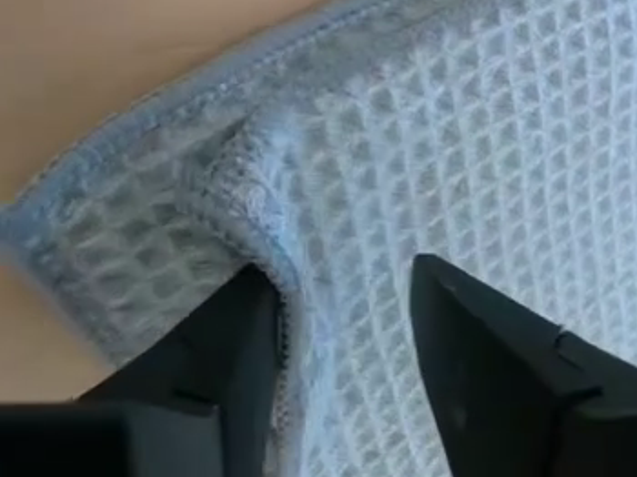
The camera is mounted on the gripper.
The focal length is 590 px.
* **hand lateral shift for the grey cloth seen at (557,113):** 2 inches right
